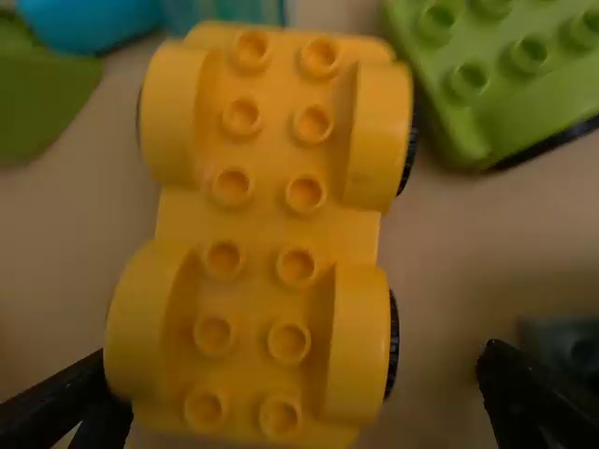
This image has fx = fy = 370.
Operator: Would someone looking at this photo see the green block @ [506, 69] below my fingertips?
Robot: no
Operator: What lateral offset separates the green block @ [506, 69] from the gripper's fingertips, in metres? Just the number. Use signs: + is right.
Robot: 0.049
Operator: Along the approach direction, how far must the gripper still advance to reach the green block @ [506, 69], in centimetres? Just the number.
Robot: 2.7
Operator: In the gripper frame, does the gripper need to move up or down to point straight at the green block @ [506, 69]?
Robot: up
